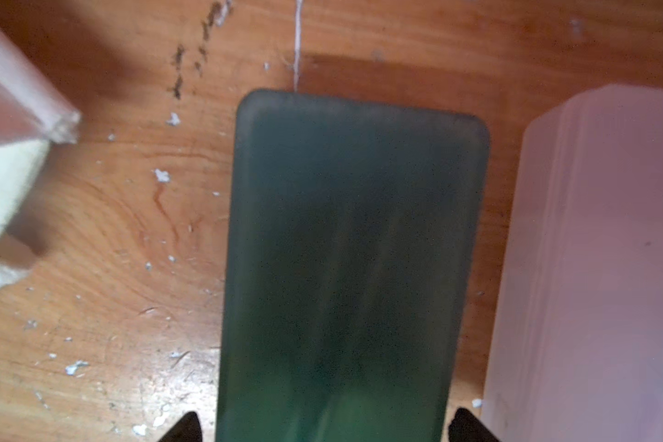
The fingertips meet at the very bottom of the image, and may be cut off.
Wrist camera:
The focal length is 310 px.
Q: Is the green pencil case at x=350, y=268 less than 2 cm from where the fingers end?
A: No
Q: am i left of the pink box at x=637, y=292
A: Yes
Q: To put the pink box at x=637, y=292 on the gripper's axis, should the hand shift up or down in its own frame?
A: Up
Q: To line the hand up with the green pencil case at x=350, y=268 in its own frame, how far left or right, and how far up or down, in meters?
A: Right by 0.005 m, up by 0.048 m
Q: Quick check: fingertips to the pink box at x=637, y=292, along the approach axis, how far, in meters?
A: 0.028 m
